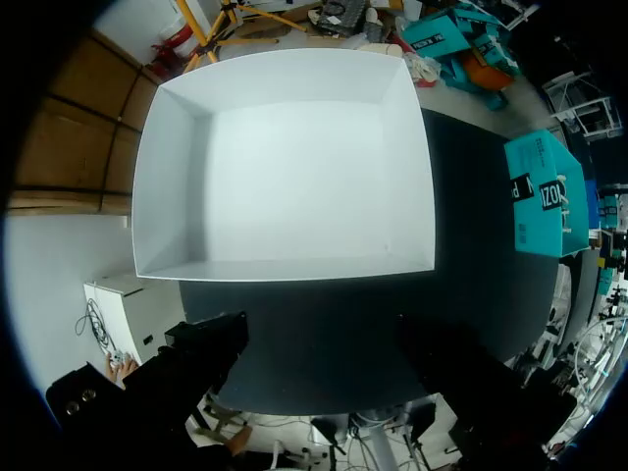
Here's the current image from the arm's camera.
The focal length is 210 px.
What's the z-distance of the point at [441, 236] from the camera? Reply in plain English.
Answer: The distance between the lens and the point at [441, 236] is 34.8 cm.
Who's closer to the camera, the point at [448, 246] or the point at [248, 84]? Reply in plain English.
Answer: In this photo, of the point at [448, 246] and the point at [248, 84], the one closer to the camera is the point at [248, 84].
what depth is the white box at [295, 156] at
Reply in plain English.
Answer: The camera is separated from the white box at [295, 156] by 33.7 cm.
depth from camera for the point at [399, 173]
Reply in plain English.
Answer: From the viewpoint of this photo, the point at [399, 173] is 28.8 cm away.
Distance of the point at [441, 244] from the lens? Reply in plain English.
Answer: From where the picture was taken, the point at [441, 244] is about 34.8 cm away.
